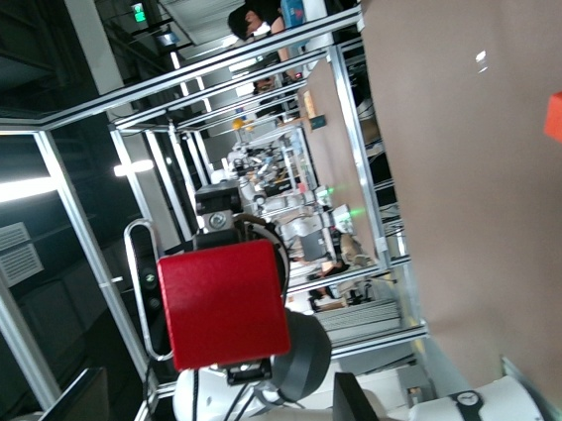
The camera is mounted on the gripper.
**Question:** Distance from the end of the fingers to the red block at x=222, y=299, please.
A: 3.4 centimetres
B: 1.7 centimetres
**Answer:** A

